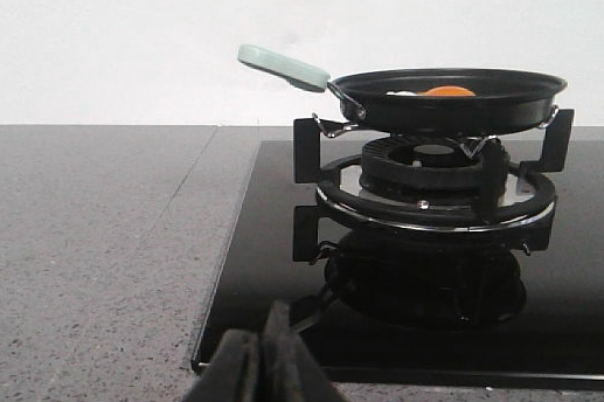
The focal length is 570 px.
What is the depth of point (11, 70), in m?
0.715
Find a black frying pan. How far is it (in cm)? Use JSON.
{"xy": [497, 109], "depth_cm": 34.3}
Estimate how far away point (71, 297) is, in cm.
32.1
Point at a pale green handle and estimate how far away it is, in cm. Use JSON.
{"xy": [299, 74], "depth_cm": 38.0}
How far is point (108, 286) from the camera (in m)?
0.331
